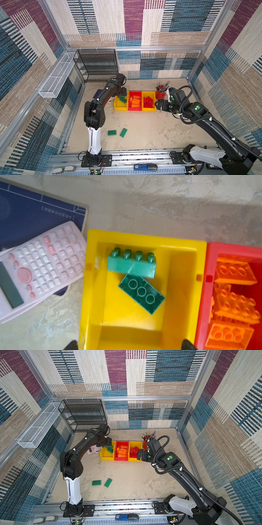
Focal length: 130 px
[INFO] in-plane offset from the gripper's centerline to the blue notebook at pixel (1, 218): 188 millimetres to the left; 66 millimetres up
[INFO] forward distance from fingertips along the gripper's axis to the pink calculator at pixel (31, 271): 104 millimetres
[INFO] fingertip plane to the blue notebook at pixel (1, 218): 145 millimetres
[INFO] the pink calculator at pixel (31, 271) offset from gripper (L/R): 136 millimetres to the left
[INFO] vertical aim offset for the pink calculator at pixel (31, 271), gripper frame: 5 millimetres up
